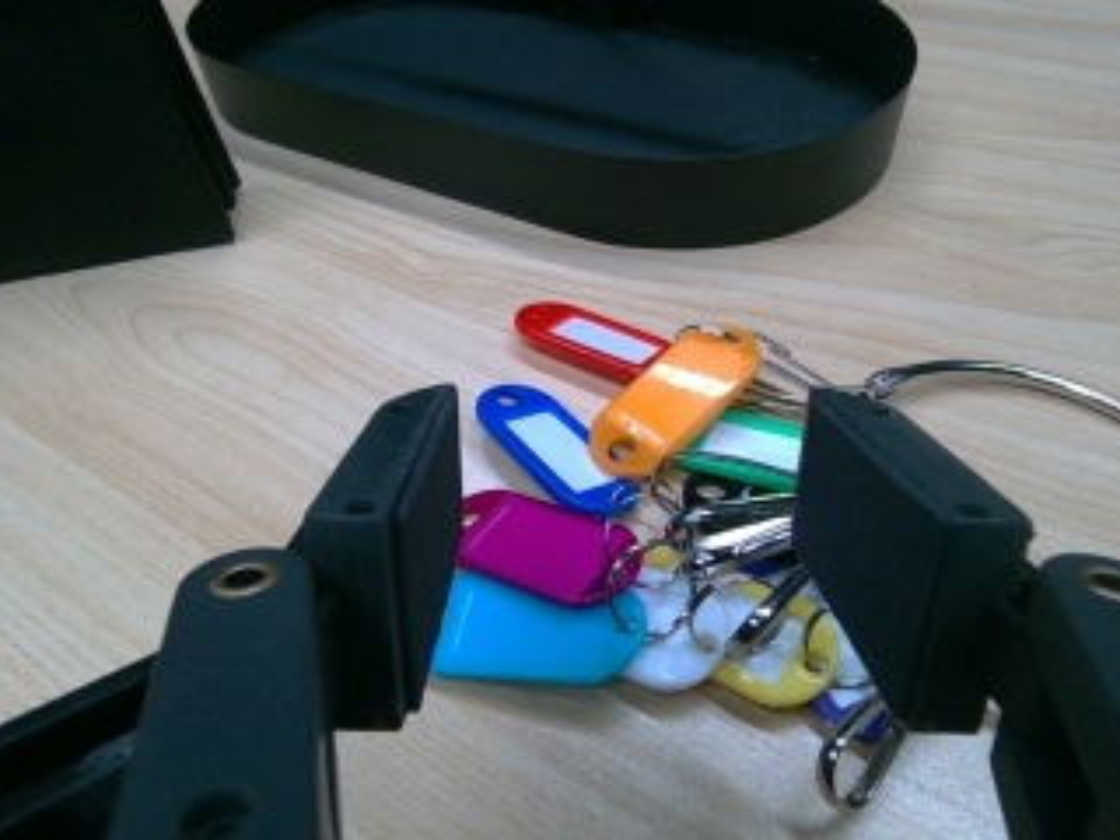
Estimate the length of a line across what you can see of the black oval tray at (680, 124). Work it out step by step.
Physical span ~ 24.2 cm
Edge pixels: (232, 124), (897, 124)
Span in the image = 897 - 232 = 665 px
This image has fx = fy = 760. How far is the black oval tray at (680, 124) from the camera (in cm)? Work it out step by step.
Depth = focal length * physical span / span in the image = 760 * 24.2 / 665 = 27.7 cm
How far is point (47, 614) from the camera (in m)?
0.158
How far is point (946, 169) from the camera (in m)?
0.251
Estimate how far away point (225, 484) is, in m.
0.178
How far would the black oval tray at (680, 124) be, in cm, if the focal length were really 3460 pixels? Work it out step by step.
Depth = focal length * physical span / span in the image = 3460 * 24.2 / 665 = 125.9 cm
